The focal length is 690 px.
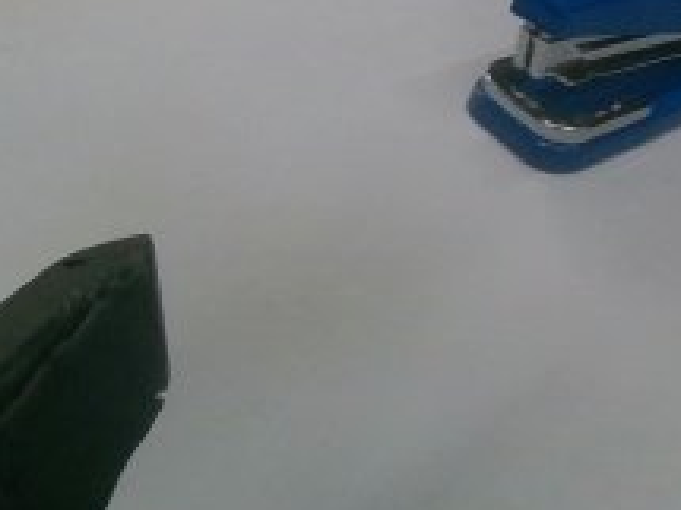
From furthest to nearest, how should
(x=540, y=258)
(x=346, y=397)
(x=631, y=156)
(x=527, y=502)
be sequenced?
(x=631, y=156)
(x=540, y=258)
(x=346, y=397)
(x=527, y=502)

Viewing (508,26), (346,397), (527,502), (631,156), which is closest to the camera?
(527,502)

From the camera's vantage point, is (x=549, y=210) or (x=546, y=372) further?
(x=549, y=210)

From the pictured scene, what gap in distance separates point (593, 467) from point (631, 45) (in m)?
0.164

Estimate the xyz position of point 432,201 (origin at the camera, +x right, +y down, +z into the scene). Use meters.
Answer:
(0.032, -0.018, 0.231)

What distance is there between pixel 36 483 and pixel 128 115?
0.216 meters

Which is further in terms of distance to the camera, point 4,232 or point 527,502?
point 4,232

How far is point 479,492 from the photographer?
0.527ft

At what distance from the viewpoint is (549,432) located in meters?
0.171

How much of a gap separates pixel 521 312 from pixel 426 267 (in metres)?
0.032

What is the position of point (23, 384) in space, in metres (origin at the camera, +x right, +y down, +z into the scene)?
(-0.029, 0.012, 0.067)

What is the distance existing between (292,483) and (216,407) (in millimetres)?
28

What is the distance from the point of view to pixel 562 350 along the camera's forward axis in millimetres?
188

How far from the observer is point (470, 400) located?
177mm

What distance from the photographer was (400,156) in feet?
0.812

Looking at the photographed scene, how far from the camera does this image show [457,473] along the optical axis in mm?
164

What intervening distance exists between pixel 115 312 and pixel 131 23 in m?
0.266

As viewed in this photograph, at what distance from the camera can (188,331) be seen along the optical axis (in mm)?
194

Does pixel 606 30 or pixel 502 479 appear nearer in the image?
pixel 502 479

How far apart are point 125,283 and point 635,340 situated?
153 millimetres

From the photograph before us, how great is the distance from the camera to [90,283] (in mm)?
81

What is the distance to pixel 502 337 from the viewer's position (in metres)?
0.192

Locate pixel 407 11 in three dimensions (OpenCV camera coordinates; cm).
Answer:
(3.3, -11.8, 32.6)
